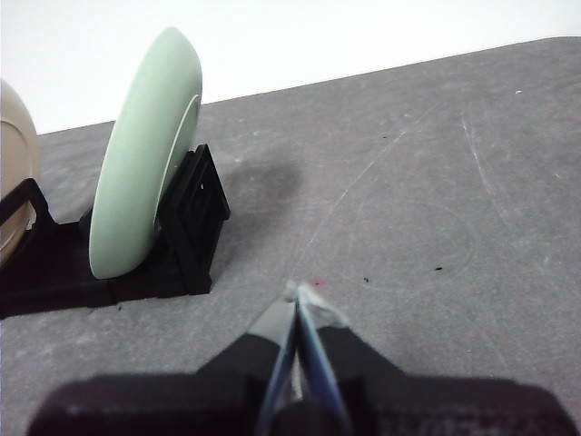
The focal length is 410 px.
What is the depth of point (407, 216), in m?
0.358
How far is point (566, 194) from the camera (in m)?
0.340
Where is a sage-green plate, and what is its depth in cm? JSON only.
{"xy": [154, 131], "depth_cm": 24.6}
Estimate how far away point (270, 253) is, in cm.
35.2
